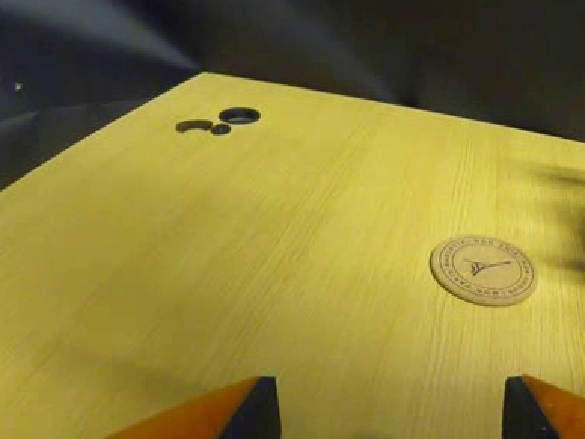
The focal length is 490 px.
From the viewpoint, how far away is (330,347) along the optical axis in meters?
0.295

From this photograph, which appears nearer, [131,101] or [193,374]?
[193,374]

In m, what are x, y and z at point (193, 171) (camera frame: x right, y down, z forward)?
(-0.100, -0.052, 0.473)

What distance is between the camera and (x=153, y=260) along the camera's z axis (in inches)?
14.14

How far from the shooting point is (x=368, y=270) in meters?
0.359

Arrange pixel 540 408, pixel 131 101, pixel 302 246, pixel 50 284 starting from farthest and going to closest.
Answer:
pixel 131 101
pixel 302 246
pixel 50 284
pixel 540 408

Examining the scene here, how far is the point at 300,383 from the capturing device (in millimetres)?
270

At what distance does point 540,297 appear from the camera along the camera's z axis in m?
0.326

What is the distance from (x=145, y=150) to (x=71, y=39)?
283 millimetres

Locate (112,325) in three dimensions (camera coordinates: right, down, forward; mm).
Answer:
(-123, 80, 302)

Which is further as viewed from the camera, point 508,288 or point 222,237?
point 222,237

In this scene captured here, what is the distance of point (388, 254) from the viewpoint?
37.7 cm

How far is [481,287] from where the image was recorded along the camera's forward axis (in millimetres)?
339

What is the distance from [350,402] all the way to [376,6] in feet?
1.670

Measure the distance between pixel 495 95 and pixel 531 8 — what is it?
14.8cm

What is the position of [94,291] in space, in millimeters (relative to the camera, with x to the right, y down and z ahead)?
(-144, 60, 326)

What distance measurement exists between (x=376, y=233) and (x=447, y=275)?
0.250 ft

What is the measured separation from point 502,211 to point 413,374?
233 millimetres

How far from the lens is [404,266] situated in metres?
0.364

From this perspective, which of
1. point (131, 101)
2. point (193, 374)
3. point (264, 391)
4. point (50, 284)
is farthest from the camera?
point (131, 101)

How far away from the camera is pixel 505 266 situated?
35.9 centimetres

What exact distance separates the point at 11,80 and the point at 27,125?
0.272ft

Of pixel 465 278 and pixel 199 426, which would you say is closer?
pixel 199 426
